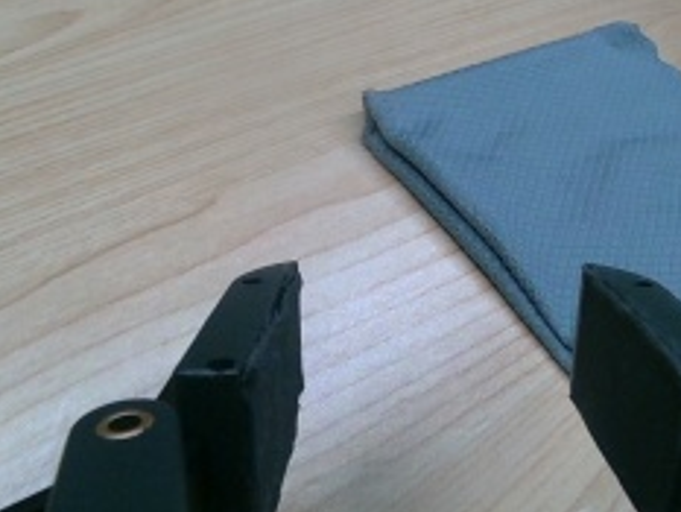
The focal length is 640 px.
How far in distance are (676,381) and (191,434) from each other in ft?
0.179

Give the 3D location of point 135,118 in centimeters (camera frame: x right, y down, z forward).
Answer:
(-5.8, -3.9, 18.8)

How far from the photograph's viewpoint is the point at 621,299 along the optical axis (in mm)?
83

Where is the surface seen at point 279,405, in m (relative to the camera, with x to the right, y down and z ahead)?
(-0.008, 0.020, 0.085)

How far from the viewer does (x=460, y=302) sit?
15.9cm

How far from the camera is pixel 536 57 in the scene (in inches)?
8.66

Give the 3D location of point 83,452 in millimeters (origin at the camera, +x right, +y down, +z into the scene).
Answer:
(-25, 19, 63)

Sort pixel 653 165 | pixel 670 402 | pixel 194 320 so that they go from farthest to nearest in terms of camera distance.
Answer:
pixel 653 165 → pixel 194 320 → pixel 670 402

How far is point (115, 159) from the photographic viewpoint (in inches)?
6.95

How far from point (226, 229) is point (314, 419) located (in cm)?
5.7

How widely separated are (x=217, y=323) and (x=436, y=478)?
2.80 inches

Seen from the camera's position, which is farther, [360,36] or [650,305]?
[360,36]

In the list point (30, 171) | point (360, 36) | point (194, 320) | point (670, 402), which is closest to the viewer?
point (670, 402)

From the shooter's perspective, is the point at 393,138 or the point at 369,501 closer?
the point at 369,501

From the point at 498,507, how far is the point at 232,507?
74 mm

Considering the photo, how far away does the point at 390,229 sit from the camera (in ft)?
0.563

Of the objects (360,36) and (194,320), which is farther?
(360,36)

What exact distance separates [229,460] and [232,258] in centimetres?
9.2

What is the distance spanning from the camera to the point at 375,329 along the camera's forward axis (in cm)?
15.2

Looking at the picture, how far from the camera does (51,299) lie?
0.484 ft

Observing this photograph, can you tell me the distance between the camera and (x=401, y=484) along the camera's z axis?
129 millimetres

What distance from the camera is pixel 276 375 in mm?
84

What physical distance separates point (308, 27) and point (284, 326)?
16.3 cm
